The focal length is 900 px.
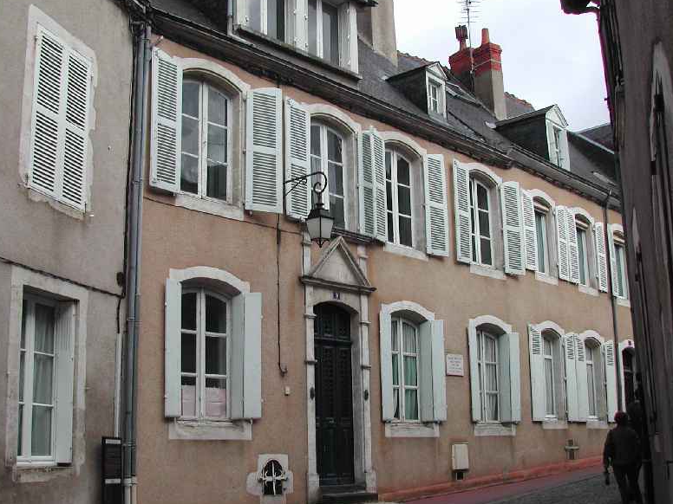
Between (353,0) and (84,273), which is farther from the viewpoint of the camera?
(353,0)

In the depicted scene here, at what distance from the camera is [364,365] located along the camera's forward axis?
1352 cm

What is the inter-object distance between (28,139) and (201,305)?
11.8 ft

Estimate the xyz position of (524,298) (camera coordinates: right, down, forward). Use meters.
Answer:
(3.68, 0.91, 17.76)

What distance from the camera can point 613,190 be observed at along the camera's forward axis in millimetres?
22603

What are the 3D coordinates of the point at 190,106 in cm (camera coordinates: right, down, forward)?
(-192, -192, 1187)

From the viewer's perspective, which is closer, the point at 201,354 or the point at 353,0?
the point at 201,354

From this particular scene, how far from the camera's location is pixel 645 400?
33.5 ft

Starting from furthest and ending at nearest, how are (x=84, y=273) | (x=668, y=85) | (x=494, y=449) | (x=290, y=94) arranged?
(x=494, y=449) > (x=290, y=94) > (x=84, y=273) > (x=668, y=85)

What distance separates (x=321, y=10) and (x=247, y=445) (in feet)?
23.3

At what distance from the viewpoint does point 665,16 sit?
354cm

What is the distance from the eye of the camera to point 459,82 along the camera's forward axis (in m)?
23.2

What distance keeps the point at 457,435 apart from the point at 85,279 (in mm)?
7951

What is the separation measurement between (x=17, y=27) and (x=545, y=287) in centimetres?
1283

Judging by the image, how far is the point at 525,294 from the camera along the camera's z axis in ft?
58.6

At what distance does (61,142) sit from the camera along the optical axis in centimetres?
908

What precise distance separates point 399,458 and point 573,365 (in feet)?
22.0

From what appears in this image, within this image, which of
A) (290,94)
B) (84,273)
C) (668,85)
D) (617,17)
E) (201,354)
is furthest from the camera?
(290,94)

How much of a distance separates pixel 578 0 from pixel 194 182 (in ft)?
16.9

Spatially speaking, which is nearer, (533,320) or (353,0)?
(353,0)

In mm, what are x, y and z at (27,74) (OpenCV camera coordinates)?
(-2950, -1692, 8587)

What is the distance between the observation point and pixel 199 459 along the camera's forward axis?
1075cm

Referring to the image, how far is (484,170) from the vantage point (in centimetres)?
1722
